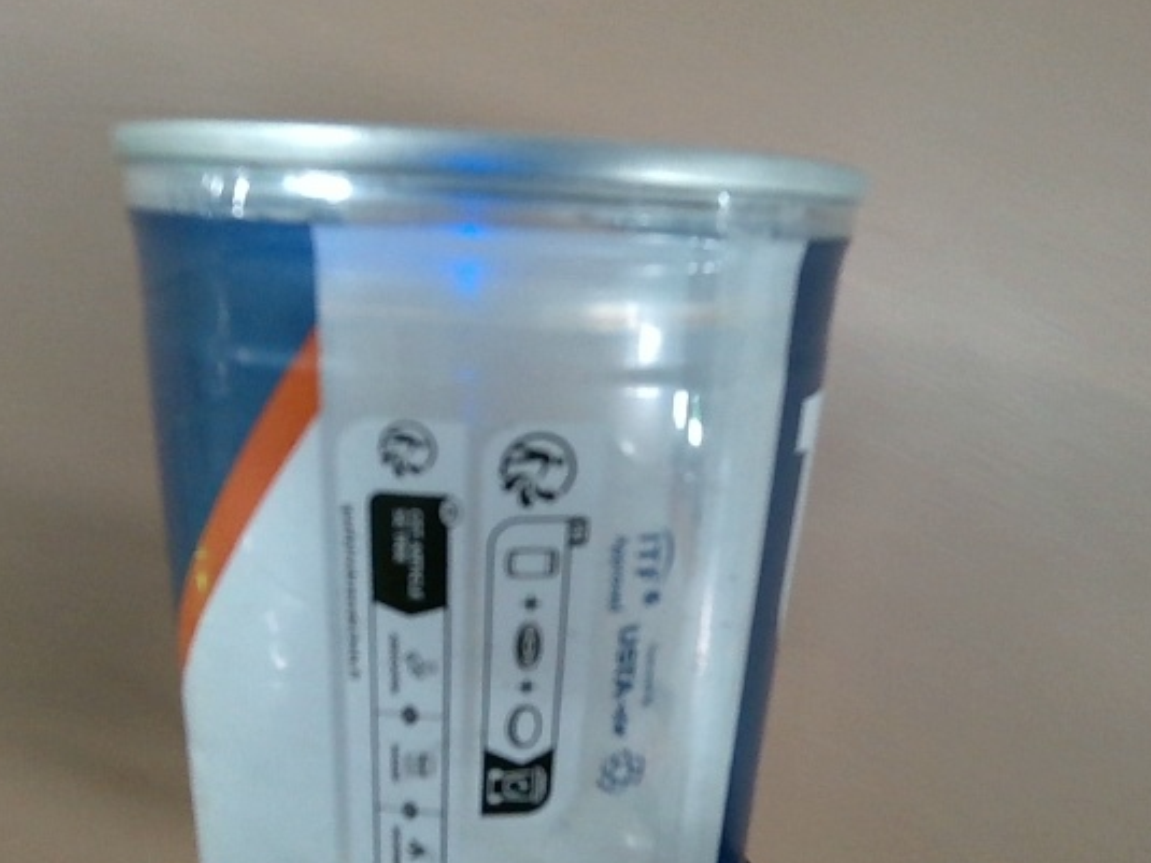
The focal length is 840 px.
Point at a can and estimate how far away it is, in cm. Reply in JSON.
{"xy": [487, 384], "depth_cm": 7.2}
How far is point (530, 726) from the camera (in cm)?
7.9
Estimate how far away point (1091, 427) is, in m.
0.218
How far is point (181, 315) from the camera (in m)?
0.076
